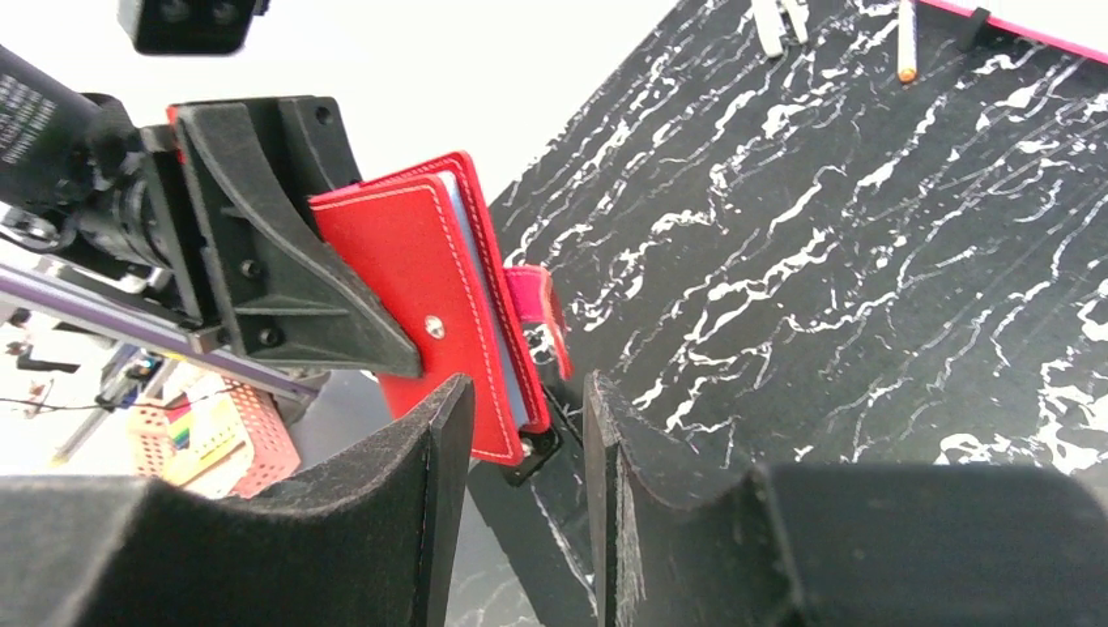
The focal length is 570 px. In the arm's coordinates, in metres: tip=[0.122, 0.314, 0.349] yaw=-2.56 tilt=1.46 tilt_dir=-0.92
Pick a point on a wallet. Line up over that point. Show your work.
Wallet: at (405, 222)
Going straight down, the gripper lands at: (816, 559)
Error right in the image ≈ -0.036 m
Error up in the image ≈ 0.062 m
Image right, in the arm's axes = (cos(yaw), sin(yaw)) = (cos(-2.56), sin(-2.56)) = (-0.836, -0.549)
Image up, in the arm's axes = (-sin(yaw), cos(yaw)) = (0.549, -0.836)
Move = error right × image right + error up × image up = -0.036 × (-0.836, -0.549) + 0.062 × (0.549, -0.836) = (0.064, -0.032) m
New position = tip + move = (0.122, 0.314) + (0.064, -0.032) = (0.186, 0.282) m
Length of the move = √(0.064² + (-0.032)²) = 0.072 m
Lined up to begin with (within 0.02 m)? 0.072 ≥ 0.02, so no
